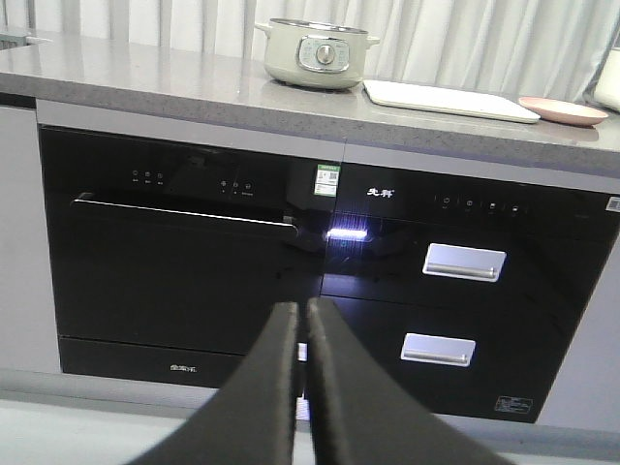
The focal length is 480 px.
Prompt: What's farther from the viewpoint: the point at (491, 48) or the point at (449, 284)?
Response: The point at (491, 48), by depth.

Prompt: So how far away from us is the point at (35, 250) in this picture?
Response: The depth is 102 cm.

Prompt: Please report the distance between the lens and the point at (119, 420).
Response: Estimated at 120 cm.

Prompt: I'm trying to tell which is farther from the camera, the point at (47, 285) or the point at (241, 387).
Response: Looks like the point at (47, 285).

Prompt: depth from camera for the point at (374, 20)
Response: Roughly 144 cm.

